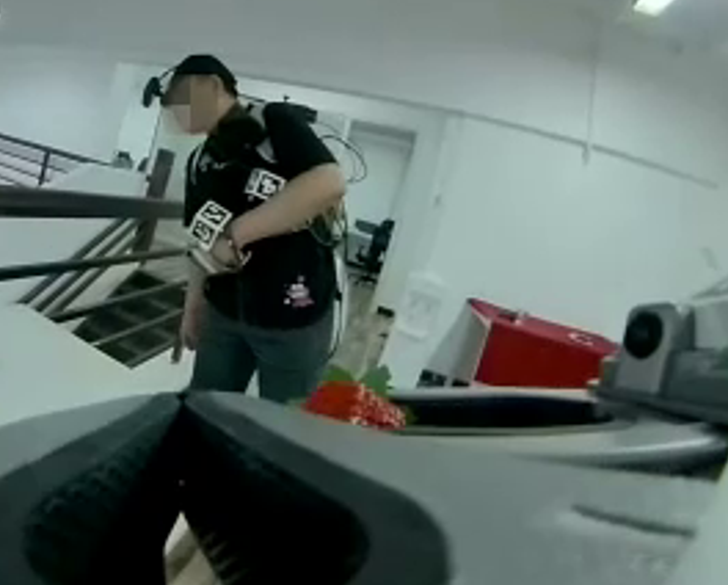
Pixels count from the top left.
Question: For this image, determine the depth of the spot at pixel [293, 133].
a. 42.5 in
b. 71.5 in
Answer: a. 42.5 in

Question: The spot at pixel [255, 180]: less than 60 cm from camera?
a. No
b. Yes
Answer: a. No

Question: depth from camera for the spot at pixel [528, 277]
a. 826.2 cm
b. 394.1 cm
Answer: b. 394.1 cm

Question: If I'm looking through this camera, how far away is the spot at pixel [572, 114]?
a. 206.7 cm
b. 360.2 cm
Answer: b. 360.2 cm

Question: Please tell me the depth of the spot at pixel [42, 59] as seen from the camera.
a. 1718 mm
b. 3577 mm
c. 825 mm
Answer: b. 3577 mm

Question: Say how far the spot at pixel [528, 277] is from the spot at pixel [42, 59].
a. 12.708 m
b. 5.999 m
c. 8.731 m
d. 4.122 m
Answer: b. 5.999 m

